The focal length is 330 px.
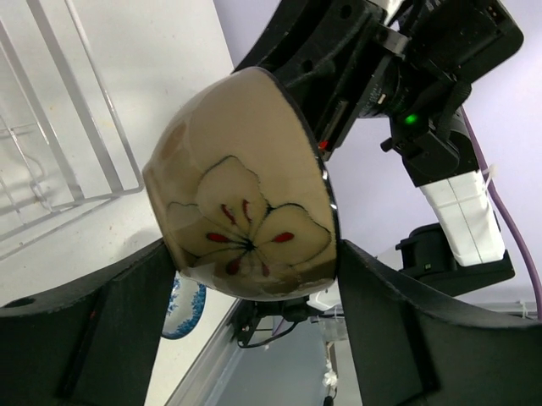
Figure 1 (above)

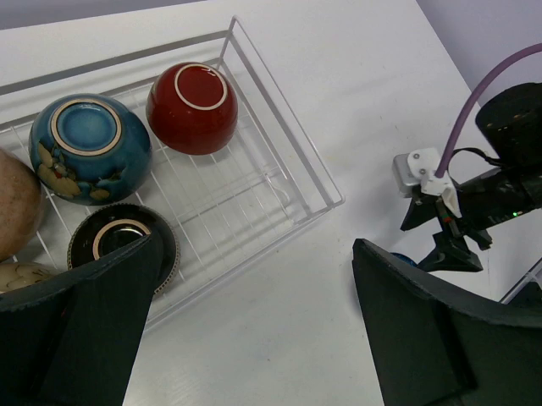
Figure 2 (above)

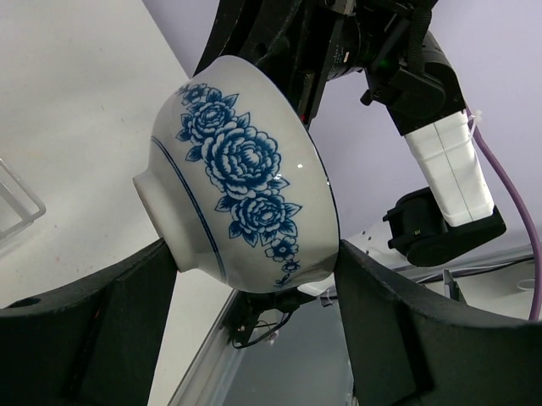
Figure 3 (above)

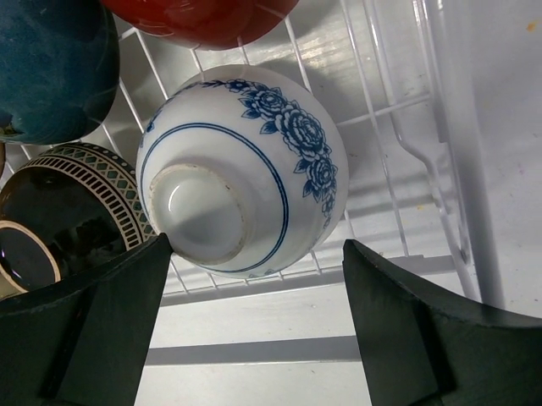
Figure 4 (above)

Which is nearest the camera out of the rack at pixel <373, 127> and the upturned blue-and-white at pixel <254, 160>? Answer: upturned blue-and-white
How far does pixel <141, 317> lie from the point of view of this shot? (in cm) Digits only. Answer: 11.7
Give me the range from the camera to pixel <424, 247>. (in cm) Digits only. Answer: 22.5
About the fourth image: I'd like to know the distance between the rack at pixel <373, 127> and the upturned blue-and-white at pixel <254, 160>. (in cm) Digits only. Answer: 10.1
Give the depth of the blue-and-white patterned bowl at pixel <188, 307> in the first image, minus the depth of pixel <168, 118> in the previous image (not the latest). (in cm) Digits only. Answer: 33.4
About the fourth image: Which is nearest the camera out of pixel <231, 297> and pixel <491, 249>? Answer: pixel <491, 249>
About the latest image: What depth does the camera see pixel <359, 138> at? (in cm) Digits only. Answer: 20.9
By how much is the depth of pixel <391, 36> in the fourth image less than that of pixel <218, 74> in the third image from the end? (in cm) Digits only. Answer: 20.8
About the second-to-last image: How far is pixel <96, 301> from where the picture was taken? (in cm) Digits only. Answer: 7.9
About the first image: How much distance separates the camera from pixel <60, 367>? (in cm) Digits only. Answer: 6.7
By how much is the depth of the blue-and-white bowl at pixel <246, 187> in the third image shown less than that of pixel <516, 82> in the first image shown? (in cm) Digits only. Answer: 50.7
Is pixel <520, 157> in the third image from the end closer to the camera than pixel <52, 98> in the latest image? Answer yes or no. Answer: No.
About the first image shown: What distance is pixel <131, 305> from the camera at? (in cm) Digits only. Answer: 10.0
